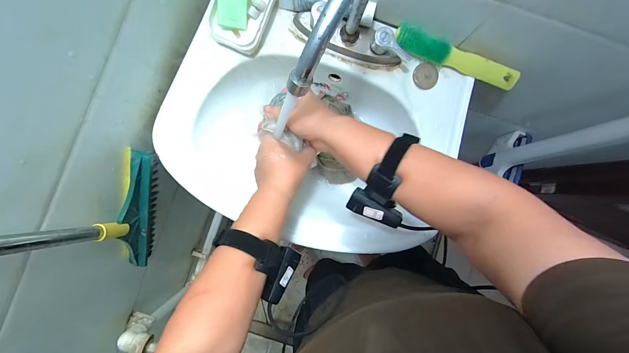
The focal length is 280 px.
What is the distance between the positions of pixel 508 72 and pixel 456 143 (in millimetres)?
139

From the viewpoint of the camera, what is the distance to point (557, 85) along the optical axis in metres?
0.63

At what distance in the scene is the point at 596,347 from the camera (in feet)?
0.52

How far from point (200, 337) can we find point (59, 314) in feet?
1.43

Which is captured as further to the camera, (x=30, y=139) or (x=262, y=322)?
(x=262, y=322)

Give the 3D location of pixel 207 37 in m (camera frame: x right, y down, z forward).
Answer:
(-0.172, -0.225, 0.449)

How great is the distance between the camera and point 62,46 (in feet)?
0.92

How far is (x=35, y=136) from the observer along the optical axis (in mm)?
282

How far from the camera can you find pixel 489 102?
24.80 inches

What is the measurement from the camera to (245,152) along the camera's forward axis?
19.12 inches

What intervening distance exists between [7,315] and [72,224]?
11.1 cm

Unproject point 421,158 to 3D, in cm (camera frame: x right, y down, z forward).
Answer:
(11.2, -1.8, 29.0)

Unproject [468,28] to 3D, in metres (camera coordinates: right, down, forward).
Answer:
(0.235, -0.227, 0.427)

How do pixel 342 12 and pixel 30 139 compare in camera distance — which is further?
pixel 30 139

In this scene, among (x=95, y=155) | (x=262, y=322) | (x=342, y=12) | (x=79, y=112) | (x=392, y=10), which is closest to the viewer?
(x=342, y=12)

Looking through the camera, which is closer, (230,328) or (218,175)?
(230,328)

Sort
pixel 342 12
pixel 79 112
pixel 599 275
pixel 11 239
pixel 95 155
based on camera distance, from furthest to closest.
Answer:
pixel 95 155, pixel 79 112, pixel 11 239, pixel 342 12, pixel 599 275

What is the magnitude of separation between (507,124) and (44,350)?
3.536 feet

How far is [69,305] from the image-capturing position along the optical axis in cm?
50.2

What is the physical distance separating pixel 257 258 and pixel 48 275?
1.376 feet

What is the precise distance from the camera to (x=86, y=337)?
531 millimetres

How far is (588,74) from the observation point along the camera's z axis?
564mm
